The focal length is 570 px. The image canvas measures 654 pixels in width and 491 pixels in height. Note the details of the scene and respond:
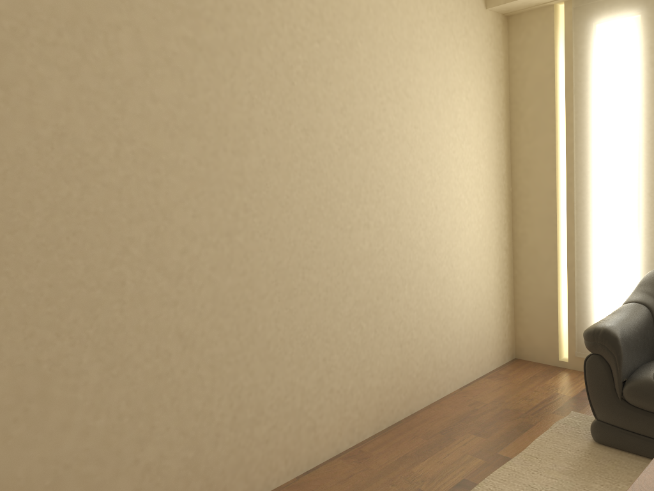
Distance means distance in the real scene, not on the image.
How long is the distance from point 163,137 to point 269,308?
94cm

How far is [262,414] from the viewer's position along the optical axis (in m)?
2.73

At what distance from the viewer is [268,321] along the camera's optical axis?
2734 millimetres

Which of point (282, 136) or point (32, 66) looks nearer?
point (32, 66)

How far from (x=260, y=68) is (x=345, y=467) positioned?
2052 millimetres

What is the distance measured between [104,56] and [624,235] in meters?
3.31

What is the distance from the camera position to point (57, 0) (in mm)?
2009

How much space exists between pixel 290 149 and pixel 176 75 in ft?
2.19

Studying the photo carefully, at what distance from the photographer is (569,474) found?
9.08 feet

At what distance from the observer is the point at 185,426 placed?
2442 millimetres

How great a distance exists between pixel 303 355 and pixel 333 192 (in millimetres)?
863

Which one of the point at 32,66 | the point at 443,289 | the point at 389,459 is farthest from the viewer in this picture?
the point at 443,289

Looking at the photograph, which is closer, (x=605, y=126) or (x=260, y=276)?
(x=260, y=276)

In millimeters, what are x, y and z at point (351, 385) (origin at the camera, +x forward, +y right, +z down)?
(3164, 137, 780)

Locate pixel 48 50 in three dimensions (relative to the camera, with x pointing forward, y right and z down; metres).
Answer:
(2.00, -0.98, -0.69)

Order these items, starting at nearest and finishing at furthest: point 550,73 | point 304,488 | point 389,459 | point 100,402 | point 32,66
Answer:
1. point 32,66
2. point 100,402
3. point 304,488
4. point 389,459
5. point 550,73

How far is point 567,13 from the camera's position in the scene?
12.7 ft

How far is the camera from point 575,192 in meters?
3.95

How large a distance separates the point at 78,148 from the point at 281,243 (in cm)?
103

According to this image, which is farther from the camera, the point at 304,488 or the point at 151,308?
the point at 304,488

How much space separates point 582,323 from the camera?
4037 millimetres

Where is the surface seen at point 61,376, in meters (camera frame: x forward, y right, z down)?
(2.07, -0.97, 0.48)

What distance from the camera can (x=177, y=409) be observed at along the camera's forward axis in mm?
2412
